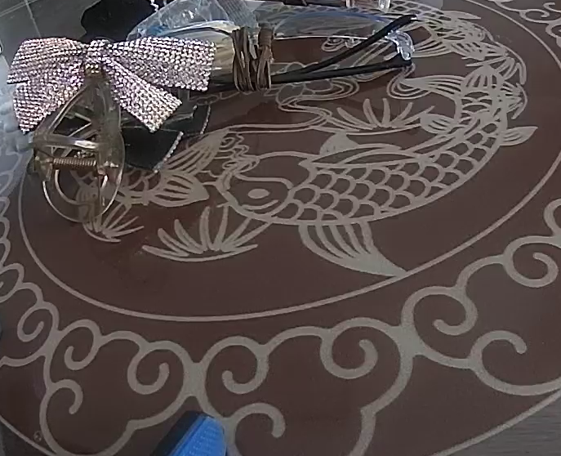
How far is the surface at (220, 174) from where the picture was taken, in meters?
Answer: 0.189 m from the camera.
The surface at (344, 354) is how far from the camera, in meters?
Answer: Roughly 0.128 m from the viewpoint.
The surface at (331, 122) closer than 0.1 m to the lens? Answer yes or no.
Answer: no
the surface at (471, 96) vs the surface at (518, 8), which is further away
Answer: That would be the surface at (518, 8).
What's the depth of the surface at (207, 38) in this frame, in meters?
Answer: About 0.200 m from the camera.
